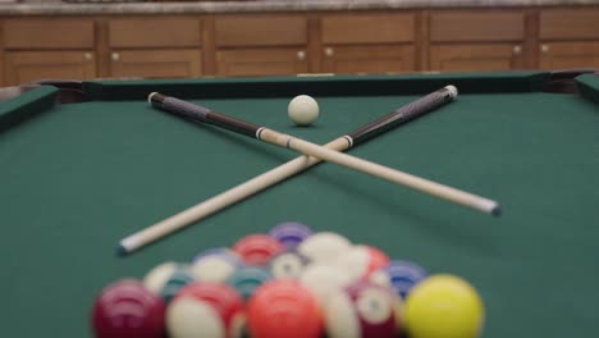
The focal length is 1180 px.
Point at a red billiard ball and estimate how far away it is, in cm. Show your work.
Position in the image: (257, 249)
Opposite edges: (233, 250), (284, 247)
Span in the image = √((284 − 233)² + (250 − 247)²) = 51 px
True span ≈ 6.0 cm
Distance = focal length × true span ÷ span in the image = 1180 × 6.0 ÷ 51 = 138.8 cm
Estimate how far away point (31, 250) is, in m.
1.50
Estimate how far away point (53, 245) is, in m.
1.52
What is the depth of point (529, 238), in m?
1.53
